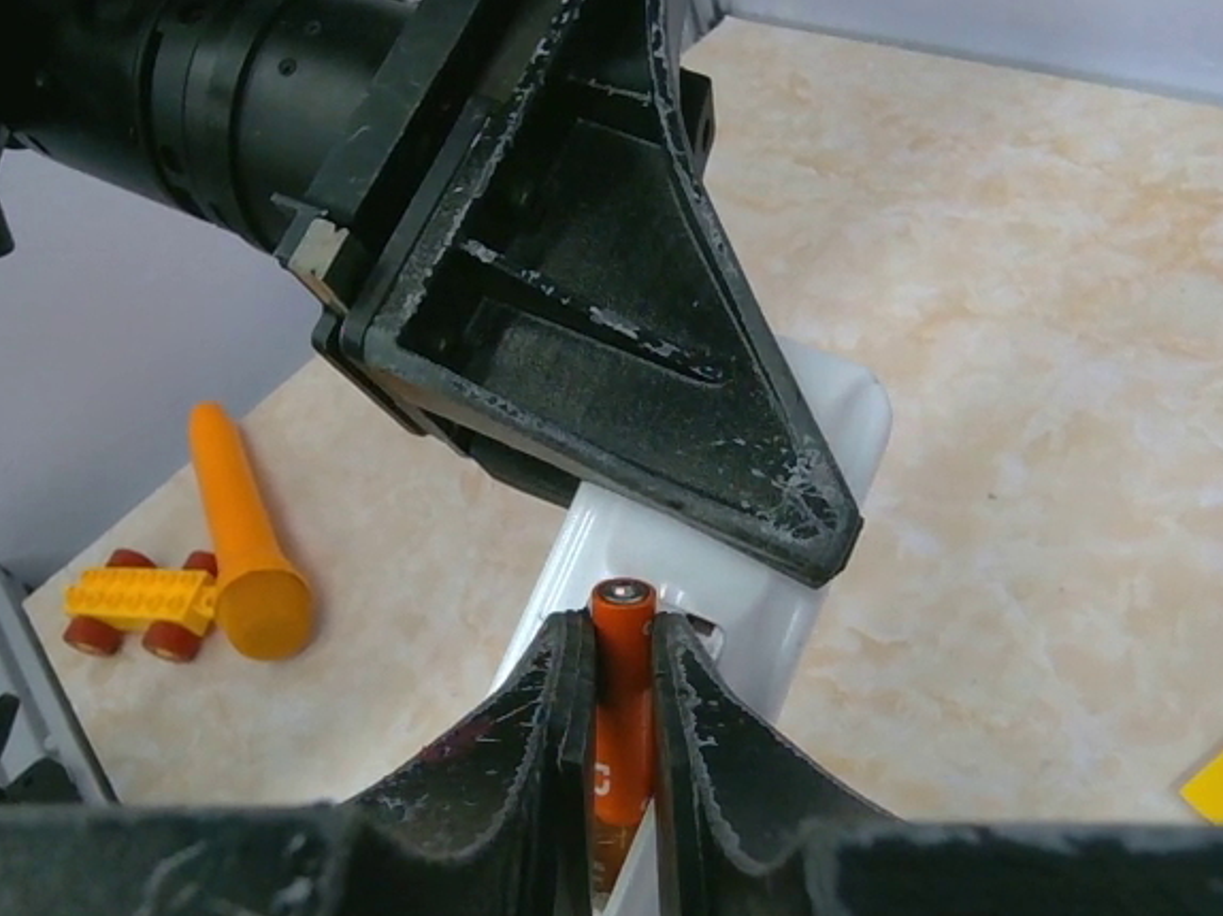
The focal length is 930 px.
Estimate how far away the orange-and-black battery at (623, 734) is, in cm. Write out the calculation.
Actual size ≈ 4.5 cm
Edge pixels: (623, 578), (623, 863)
Size in pixels = 863 - 578 = 285 px
Depth = focal length * actual size / size in pixels = 930 * 4.5 / 285 = 14.7 cm
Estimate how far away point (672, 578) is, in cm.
15.7
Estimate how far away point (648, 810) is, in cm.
14.1
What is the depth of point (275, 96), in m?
0.169
